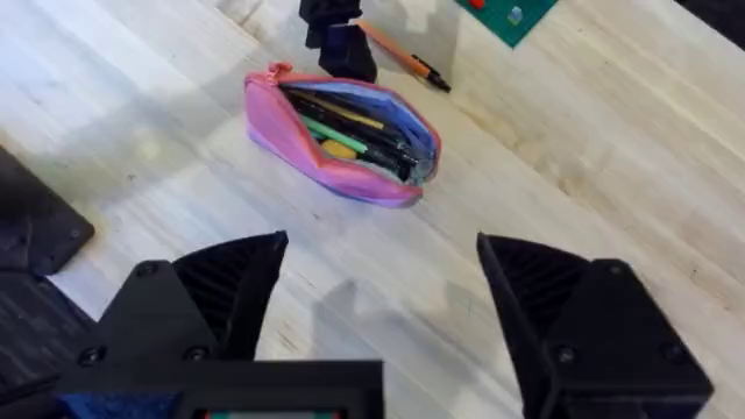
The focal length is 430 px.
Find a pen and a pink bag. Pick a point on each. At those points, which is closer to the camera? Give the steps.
Pen: at (410, 59), depth ≈ 52.5 cm
Pink bag: at (363, 182), depth ≈ 42.3 cm
Comparison: 42.3 < 52.5
Answer: pink bag
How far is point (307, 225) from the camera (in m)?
0.491
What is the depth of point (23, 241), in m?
0.457
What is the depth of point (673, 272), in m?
0.503
